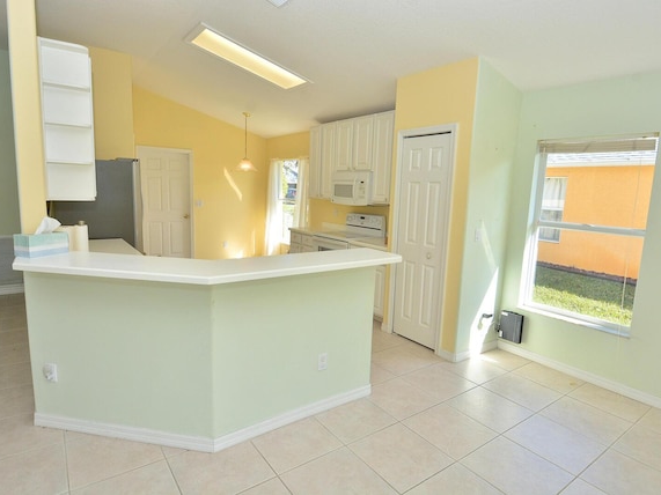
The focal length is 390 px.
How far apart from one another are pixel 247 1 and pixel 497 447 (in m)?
3.37

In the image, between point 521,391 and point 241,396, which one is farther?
point 521,391

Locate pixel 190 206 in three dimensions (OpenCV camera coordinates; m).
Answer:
(-2.28, -0.67, 6.29)

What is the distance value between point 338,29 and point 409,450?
290cm

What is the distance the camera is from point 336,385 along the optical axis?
2.59 meters

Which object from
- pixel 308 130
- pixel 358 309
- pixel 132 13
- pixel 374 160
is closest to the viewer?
pixel 358 309

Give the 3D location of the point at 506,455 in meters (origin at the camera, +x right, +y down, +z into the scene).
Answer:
(0.99, 1.17, 2.18)

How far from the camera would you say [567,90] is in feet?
10.3

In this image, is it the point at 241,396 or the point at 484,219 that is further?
the point at 484,219

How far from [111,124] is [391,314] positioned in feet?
12.0

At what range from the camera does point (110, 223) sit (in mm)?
3679

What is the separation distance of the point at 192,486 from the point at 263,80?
3822 mm

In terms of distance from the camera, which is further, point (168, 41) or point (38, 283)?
point (168, 41)

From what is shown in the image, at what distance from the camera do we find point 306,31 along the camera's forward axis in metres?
3.04

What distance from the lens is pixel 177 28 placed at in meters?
3.47

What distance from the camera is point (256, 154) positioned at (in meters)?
6.83

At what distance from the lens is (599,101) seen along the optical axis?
298 cm

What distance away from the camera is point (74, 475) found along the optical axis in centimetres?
186

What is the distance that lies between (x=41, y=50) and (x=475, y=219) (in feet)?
10.5

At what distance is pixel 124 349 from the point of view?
2.08m

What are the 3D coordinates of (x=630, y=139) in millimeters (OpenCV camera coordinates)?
(2209, -798, 2879)

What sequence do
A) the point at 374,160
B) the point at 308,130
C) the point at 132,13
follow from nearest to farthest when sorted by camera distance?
the point at 132,13 → the point at 374,160 → the point at 308,130

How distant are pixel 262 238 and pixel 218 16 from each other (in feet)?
14.4
